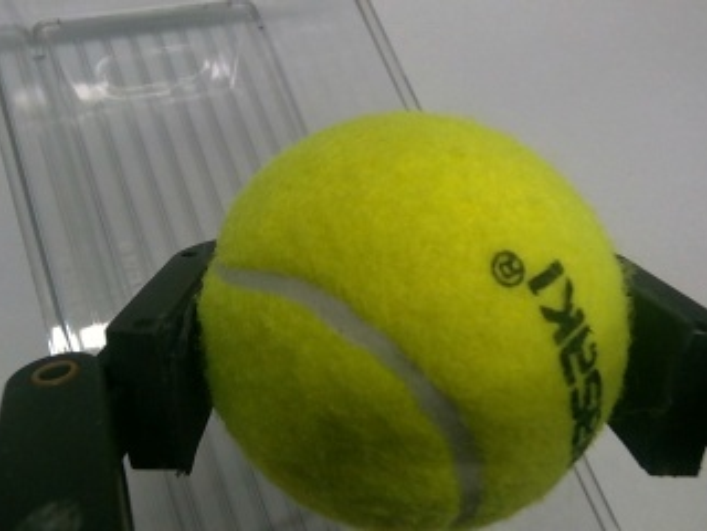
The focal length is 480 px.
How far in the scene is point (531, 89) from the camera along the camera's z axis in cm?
25.5

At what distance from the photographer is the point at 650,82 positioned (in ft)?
0.923

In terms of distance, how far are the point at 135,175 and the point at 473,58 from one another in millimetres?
177

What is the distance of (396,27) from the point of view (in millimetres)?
244

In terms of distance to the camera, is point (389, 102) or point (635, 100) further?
point (635, 100)

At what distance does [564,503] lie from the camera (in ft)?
0.628

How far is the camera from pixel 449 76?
0.243 meters

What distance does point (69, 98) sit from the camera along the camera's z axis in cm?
19.1

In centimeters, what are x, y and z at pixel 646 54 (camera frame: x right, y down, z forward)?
(17.5, -12.6, 28.8)

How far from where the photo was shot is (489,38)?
25.8 cm

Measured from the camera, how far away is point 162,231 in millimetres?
184

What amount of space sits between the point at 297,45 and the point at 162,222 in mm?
107

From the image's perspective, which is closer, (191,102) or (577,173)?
(191,102)

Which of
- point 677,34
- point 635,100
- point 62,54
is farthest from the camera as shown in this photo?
point 677,34

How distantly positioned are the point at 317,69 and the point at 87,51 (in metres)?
0.099

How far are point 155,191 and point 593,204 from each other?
20.6cm

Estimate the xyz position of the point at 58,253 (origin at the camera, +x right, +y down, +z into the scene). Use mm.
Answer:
(-108, -4, 173)
